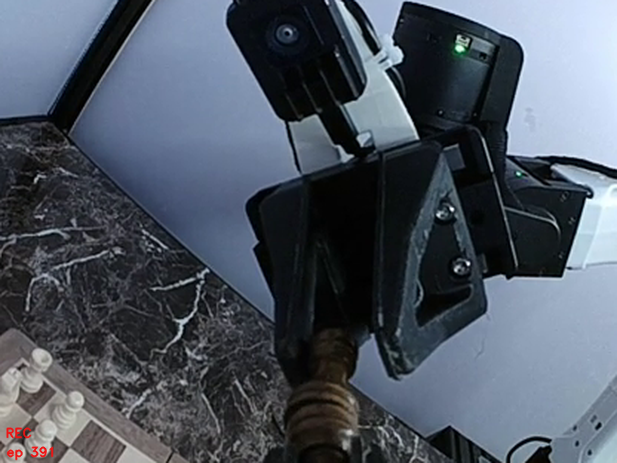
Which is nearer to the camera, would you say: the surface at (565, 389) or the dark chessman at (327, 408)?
dark chessman at (327, 408)
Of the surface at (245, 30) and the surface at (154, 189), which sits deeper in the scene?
surface at (154, 189)
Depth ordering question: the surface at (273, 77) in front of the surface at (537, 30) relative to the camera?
yes
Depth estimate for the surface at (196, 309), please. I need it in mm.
536
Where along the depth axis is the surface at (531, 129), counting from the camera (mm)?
580
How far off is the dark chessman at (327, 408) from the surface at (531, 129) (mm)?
572
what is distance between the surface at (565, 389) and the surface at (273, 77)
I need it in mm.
686
